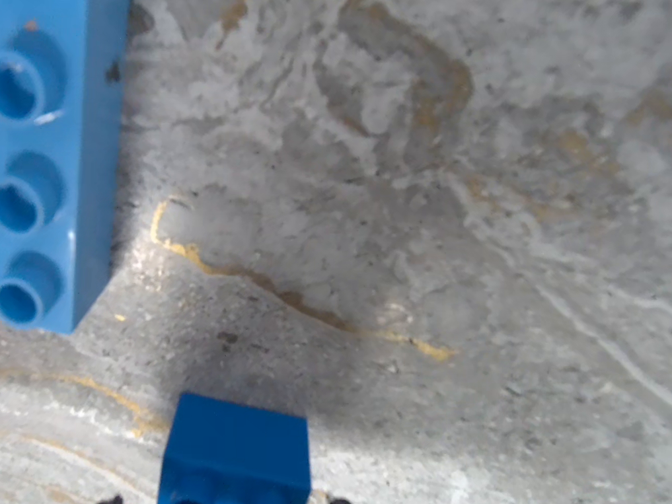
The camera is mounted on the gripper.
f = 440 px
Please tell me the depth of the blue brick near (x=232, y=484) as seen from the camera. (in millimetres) Depth: 88 millimetres.
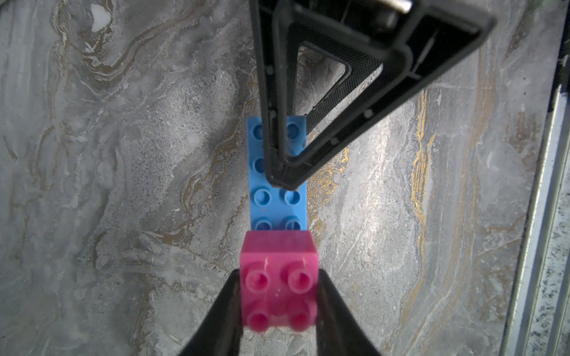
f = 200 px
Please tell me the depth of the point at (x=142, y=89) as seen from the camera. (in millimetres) Depth: 176 millimetres.
